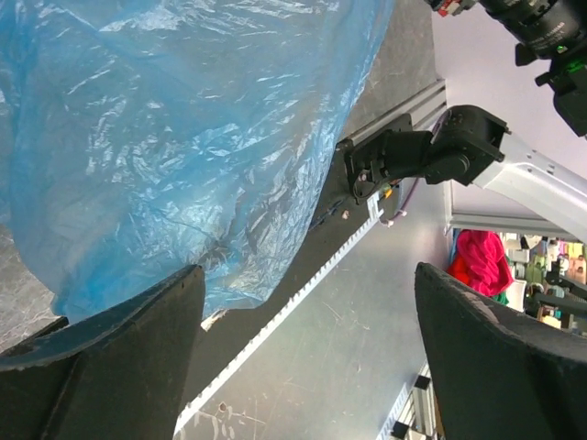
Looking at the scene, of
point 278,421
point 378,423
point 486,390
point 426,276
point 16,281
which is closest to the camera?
point 486,390

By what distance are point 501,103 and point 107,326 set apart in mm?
787

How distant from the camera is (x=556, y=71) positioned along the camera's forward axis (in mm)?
336

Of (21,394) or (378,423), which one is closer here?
(21,394)

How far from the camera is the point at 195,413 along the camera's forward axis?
0.32 meters

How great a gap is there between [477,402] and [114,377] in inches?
3.18

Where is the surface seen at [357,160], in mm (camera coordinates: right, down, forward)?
(78, -72, 481)

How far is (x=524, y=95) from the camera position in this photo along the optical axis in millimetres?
680

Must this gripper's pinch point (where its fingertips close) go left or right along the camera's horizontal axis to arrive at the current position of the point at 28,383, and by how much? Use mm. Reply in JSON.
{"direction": "left", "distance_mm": 44}

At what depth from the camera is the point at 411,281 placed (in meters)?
0.69

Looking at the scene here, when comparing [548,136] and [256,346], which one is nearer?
[256,346]

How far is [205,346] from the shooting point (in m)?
0.32

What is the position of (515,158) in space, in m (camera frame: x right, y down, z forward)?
(0.252, -0.070, 0.436)

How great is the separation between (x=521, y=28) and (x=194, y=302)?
34.8 cm

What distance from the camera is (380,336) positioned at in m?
0.60

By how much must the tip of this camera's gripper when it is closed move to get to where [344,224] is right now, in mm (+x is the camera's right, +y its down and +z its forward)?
(57, -14, 330)

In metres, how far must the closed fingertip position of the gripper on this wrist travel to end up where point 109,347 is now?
0.08

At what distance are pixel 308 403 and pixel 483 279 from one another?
0.55m

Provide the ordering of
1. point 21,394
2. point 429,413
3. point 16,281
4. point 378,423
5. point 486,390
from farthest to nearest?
point 429,413, point 378,423, point 16,281, point 486,390, point 21,394

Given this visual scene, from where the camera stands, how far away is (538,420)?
0.213ft

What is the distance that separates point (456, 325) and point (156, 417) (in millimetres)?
82

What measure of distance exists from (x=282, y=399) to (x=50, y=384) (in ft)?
1.27

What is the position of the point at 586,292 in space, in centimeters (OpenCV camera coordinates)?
(92.1, 22.9, 119.0)

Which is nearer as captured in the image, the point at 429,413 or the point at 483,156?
the point at 483,156

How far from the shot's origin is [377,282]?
0.57 m

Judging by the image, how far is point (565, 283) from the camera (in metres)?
1.24

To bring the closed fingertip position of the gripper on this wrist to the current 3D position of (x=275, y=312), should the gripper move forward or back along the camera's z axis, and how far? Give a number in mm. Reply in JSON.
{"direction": "forward", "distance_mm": 239}
